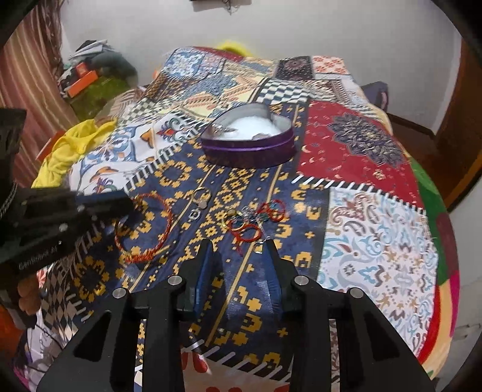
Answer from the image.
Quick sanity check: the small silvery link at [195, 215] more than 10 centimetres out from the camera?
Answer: Yes.
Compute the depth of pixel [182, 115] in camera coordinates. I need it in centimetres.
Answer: Roughly 26.7 centimetres.
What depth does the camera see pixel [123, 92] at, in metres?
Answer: Roughly 1.323 metres.
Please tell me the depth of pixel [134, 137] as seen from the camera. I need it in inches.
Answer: Roughly 9.0 inches.
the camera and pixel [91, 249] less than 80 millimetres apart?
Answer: No.
